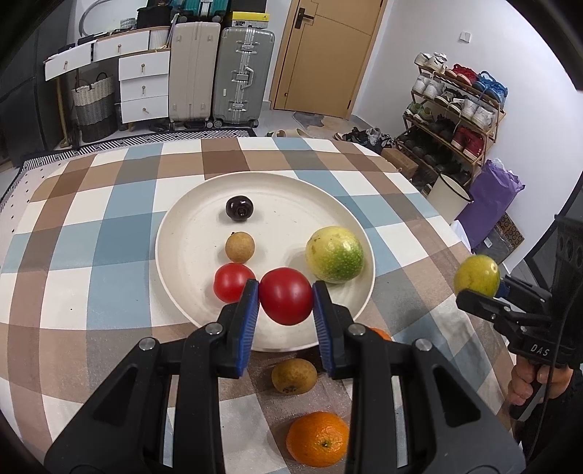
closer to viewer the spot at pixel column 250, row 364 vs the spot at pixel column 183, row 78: the spot at pixel column 250, row 364
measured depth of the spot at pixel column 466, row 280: 174 mm
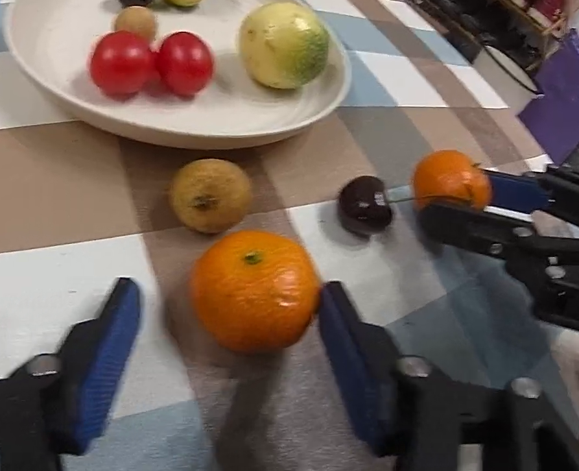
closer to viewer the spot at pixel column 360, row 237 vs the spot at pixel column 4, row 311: the spot at pixel column 4, row 311
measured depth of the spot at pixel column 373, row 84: 315 mm
